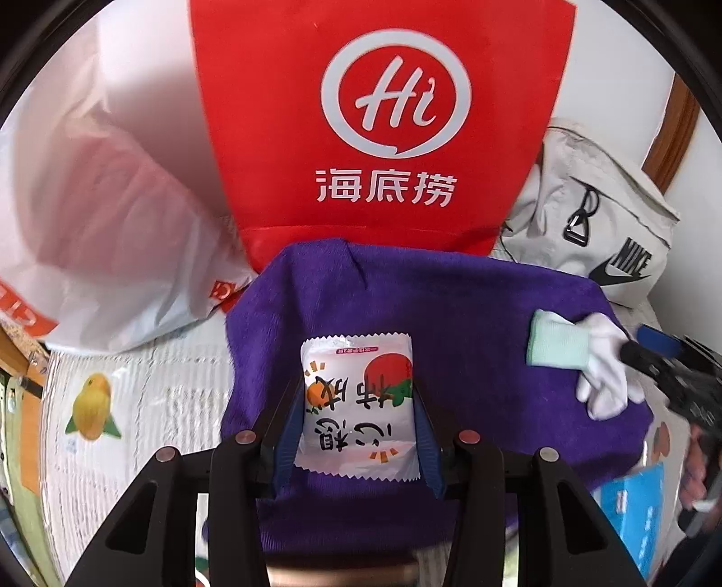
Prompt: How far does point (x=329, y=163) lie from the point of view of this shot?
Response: 15.3 centimetres.

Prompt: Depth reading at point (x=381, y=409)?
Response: It's roughly 10.4 centimetres from the lens.

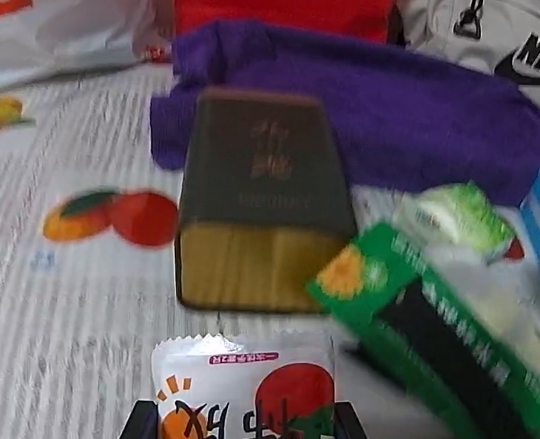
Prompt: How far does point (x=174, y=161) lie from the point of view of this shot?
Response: 29.4 centimetres.

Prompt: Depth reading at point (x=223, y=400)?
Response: It's roughly 10.4 centimetres from the lens.

